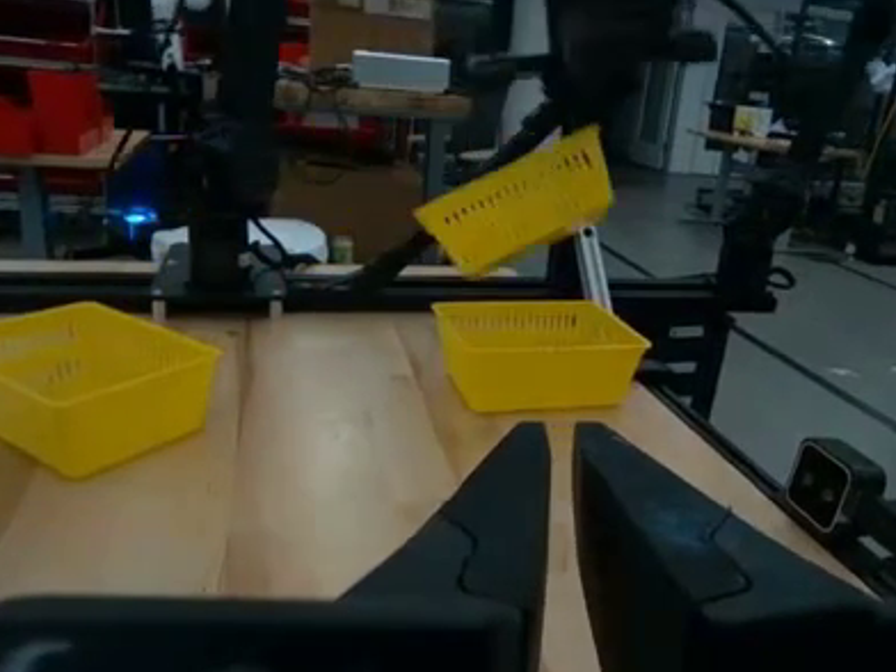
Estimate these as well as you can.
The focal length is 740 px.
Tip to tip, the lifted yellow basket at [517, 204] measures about 15.0 centimetres.
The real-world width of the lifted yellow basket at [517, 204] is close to 6.7 centimetres.
